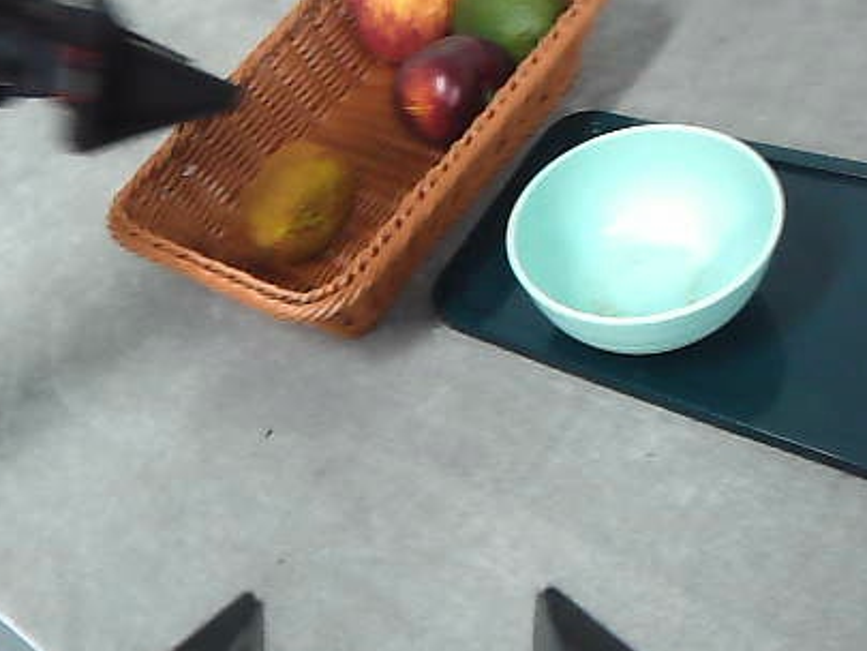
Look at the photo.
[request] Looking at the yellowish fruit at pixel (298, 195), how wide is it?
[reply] 72 mm.
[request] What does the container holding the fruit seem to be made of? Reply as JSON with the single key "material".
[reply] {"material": "wicker"}
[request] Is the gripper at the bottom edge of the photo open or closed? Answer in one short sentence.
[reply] The gripper is open.
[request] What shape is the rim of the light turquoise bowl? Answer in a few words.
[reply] Round
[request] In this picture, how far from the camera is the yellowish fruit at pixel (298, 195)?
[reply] 526 mm.
